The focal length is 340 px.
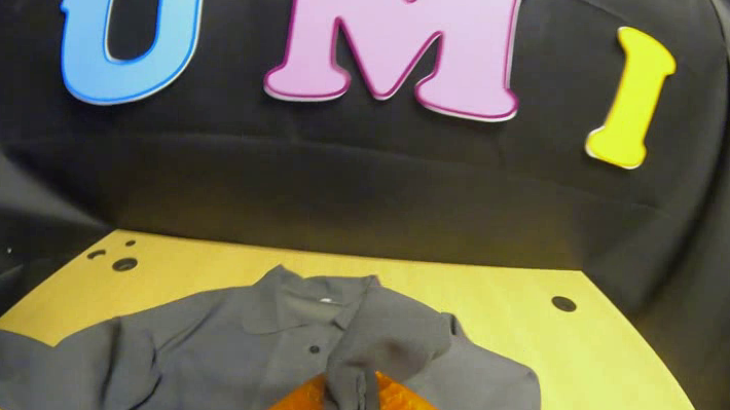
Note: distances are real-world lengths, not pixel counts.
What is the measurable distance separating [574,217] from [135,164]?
81.9cm

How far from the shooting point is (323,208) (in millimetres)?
542

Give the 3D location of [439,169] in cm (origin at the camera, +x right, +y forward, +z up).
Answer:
(11.5, 49.9, 6.4)

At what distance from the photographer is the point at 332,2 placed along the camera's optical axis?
35.7 centimetres

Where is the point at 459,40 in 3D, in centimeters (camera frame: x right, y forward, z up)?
(13.0, 38.6, 25.6)

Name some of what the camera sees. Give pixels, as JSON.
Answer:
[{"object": "sleeve", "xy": [394, 341]}]

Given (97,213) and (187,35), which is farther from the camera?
(97,213)

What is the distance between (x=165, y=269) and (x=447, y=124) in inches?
21.00

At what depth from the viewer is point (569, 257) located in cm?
60.9

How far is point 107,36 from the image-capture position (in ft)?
1.08

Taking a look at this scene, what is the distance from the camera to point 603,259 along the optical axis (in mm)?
612

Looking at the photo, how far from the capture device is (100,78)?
1.180 ft

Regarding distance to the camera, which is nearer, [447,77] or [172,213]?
[447,77]

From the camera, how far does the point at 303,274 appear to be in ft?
1.74

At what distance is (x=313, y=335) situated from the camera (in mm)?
387

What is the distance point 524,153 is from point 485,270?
0.881 feet

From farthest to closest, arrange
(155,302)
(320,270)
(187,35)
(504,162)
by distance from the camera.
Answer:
(320,270)
(504,162)
(155,302)
(187,35)

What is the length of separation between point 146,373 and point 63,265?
0.47 metres
